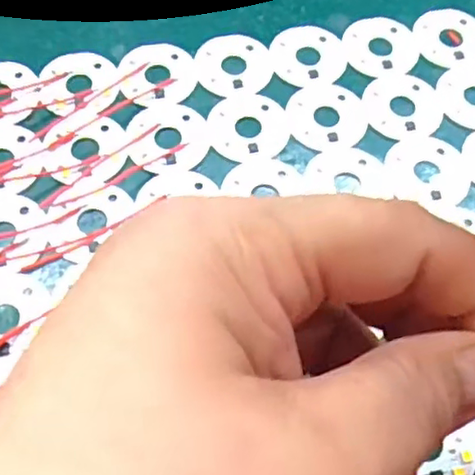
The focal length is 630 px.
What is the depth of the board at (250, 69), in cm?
25.3
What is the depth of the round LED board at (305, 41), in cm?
25.5
